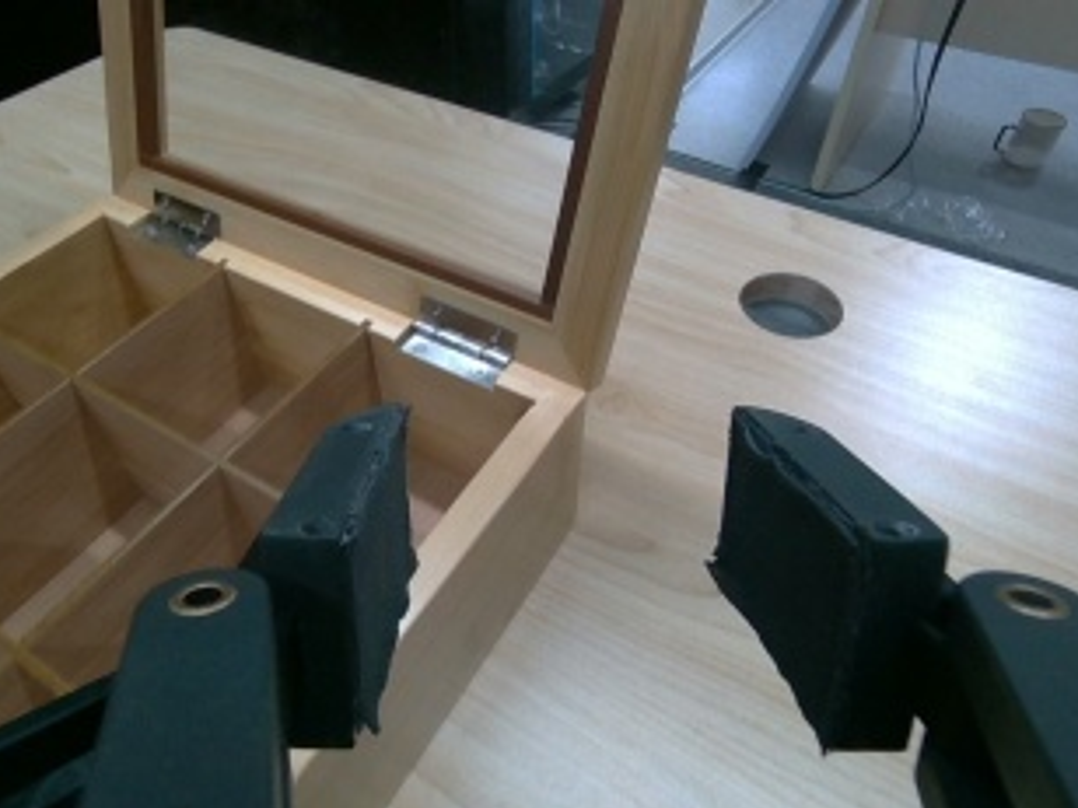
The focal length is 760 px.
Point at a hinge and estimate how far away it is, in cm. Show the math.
Location: (453, 341)
Edge pixels: (446, 370), (470, 316)
Size in pixels = √((470 − 446)² + (370 − 316)²) = 59 px
Actual size ≈ 2.0 cm
Distance = focal length × actual size / size in pixels = 760 × 2.0 / 59 = 25.8 cm
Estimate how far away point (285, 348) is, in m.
0.30
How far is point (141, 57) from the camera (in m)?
0.29
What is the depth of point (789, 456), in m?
0.09
